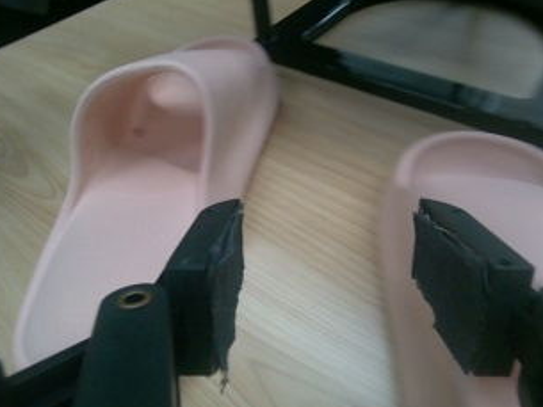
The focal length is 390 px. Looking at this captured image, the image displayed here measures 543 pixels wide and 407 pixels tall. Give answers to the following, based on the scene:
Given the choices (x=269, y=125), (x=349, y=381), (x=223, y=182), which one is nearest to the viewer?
(x=349, y=381)

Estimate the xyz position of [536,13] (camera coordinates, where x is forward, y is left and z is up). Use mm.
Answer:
(343, -247, 178)

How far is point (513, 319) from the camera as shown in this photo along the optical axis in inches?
2.69

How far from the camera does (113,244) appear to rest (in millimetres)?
207

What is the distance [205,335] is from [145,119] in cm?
22.4

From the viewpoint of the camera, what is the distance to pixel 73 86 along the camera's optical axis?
0.359 metres

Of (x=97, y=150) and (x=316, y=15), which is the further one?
(x=316, y=15)

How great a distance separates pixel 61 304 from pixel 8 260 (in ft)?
0.268

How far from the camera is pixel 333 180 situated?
24.2cm

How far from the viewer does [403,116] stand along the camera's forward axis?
27.4 centimetres

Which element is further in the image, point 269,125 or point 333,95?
point 333,95

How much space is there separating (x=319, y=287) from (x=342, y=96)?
0.165 meters

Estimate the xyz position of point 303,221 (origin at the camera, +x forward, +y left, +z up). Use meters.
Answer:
(0.224, -0.019, -0.010)

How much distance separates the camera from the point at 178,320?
73mm

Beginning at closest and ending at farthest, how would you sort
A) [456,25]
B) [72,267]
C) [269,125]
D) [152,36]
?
[72,267] < [269,125] < [456,25] < [152,36]

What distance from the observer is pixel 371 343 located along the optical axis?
0.571 ft

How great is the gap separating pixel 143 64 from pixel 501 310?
20.7 cm

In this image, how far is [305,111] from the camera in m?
0.291

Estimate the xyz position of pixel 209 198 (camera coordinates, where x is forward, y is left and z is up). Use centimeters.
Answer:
(21.0, 3.3, 0.3)

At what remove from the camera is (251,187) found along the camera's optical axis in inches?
9.72

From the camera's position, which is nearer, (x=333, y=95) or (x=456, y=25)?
(x=333, y=95)

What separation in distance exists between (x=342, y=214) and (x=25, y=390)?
183 mm

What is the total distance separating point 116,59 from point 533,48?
0.375 metres
